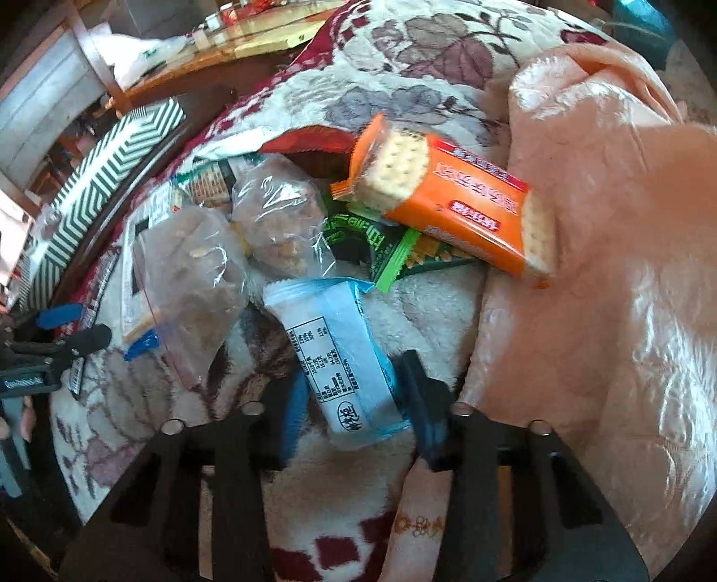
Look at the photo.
In terms of distance from the camera, does the green wrapper at 385,250 exceed the light blue wrapped snack at 336,363? True or false?
True
If I'm looking through this camera, how far away is the orange cracker pack at 453,197?
Approximately 11.3 cm
distance from camera to the surface at 382,195?
Approximately 11.3 cm
How far is the surface at 233,302 from where the picture was taken?
Approximately 11.5 cm
Tell me whether the surface at 149,164 is closer to the camera than the surface at 182,239. True or false?
False
Estimate the camera's range to the surface at 411,293.
Approximately 14.6 cm
How far do you reckon the light blue wrapped snack at 336,363 is from the green wrapper at 385,250?
Approximately 5.8 cm
